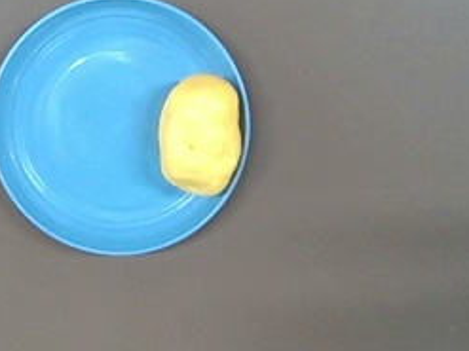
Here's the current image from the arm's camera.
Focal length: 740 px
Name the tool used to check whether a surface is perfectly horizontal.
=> A spirit level
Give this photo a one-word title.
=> Tableware
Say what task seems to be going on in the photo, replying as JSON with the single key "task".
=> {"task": "placing a yellow item on a blue plate or picking it up from there"}
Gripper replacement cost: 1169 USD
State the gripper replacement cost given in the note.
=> 1169 USD
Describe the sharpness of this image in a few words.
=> Soft and slightly blurry
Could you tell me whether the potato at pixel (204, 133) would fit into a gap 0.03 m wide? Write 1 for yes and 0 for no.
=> 0
